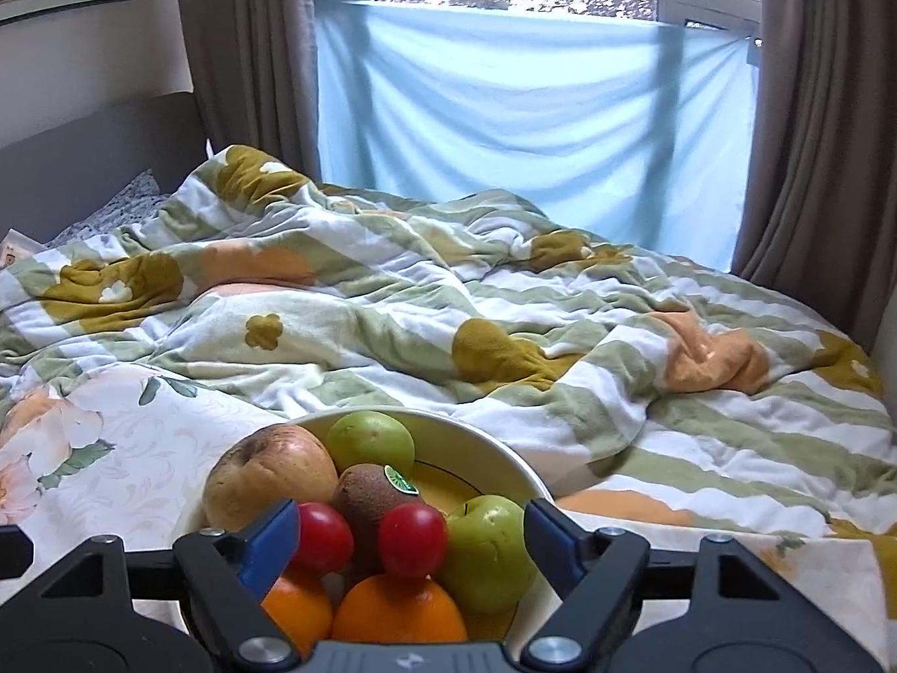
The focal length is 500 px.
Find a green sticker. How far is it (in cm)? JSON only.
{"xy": [395, 477], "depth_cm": 22.4}
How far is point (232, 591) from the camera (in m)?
0.072
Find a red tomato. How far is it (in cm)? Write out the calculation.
Position in the image: (413, 534)
Edge pixels: (377, 540), (446, 540)
Size in pixels = 446 − 377 = 69 px
Actual size ≈ 2.7 cm
Depth = focal length × actual size / size in pixels = 500 × 2.7 / 69 = 19.6 cm
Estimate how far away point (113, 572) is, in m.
0.072
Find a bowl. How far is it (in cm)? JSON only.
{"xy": [461, 462], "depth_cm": 28.1}
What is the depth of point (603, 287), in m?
0.835
